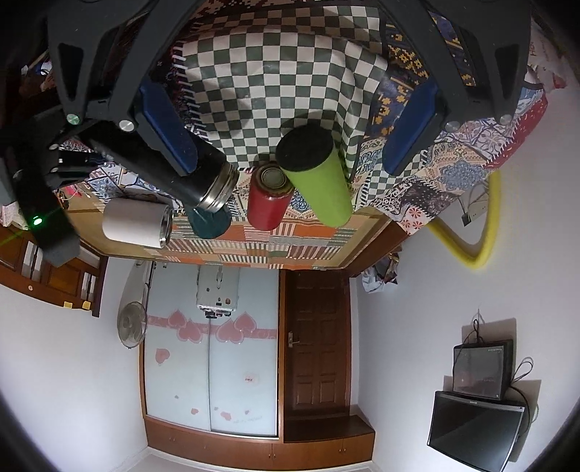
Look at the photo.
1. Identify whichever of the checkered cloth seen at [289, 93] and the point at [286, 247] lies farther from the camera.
The point at [286, 247]
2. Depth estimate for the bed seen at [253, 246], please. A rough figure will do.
1.1 metres
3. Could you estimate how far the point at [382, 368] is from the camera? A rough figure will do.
1.9 metres
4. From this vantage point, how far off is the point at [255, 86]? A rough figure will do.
0.2 metres
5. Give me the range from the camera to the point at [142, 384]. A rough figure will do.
1.6 metres
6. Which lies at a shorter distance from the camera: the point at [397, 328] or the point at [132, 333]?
The point at [132, 333]
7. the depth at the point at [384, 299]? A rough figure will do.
2.1 metres
